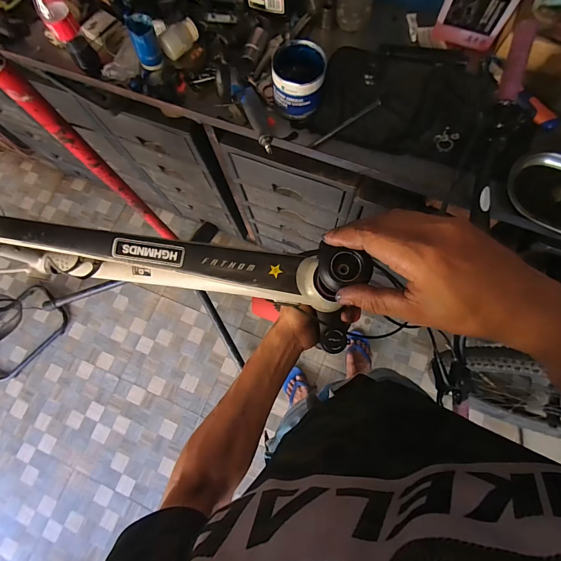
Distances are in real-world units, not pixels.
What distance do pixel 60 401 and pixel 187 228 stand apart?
931 millimetres

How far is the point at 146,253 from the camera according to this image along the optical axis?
0.39 metres

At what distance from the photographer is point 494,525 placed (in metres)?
0.19

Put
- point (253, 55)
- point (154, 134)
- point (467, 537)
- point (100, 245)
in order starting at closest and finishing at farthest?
point (467, 537)
point (100, 245)
point (253, 55)
point (154, 134)

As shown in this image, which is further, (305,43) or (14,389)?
(14,389)

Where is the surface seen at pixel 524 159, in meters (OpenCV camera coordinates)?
(0.462, -0.229, 0.613)

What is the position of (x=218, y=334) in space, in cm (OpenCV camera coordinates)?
(-25.8, 22.6, 135.9)

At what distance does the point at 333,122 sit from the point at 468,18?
1.033 ft

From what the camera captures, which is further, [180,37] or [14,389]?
[14,389]

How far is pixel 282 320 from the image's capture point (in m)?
0.45

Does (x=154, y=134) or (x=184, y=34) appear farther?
(x=154, y=134)

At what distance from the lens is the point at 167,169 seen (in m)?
1.12

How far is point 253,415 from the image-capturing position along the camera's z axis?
41.7cm

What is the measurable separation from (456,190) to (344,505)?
1.791ft

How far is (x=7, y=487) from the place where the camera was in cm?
130.7

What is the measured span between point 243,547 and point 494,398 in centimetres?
132.7

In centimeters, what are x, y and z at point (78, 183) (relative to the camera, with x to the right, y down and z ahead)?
(-102.4, -49.2, 164.3)

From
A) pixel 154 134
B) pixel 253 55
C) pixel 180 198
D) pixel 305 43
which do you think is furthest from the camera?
pixel 180 198

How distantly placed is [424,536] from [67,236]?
0.45m

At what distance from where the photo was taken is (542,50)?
0.63 metres

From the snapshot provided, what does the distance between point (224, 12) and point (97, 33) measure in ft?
0.96

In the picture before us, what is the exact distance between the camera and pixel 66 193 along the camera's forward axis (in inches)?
64.40

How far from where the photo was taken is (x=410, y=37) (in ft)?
2.29
